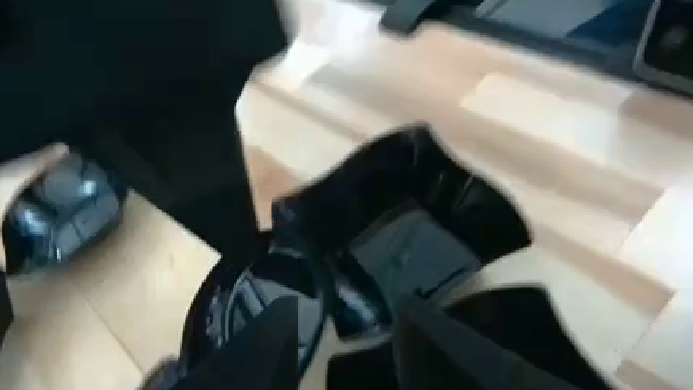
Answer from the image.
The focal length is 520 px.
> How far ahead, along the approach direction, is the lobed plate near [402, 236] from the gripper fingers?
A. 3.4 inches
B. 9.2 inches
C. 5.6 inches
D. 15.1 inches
C
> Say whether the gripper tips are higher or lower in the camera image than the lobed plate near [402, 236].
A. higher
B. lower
B
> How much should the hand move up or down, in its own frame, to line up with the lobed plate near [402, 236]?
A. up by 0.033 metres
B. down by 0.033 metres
B
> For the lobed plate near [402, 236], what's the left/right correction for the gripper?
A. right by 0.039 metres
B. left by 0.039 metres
A
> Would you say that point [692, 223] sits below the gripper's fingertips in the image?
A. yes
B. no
B
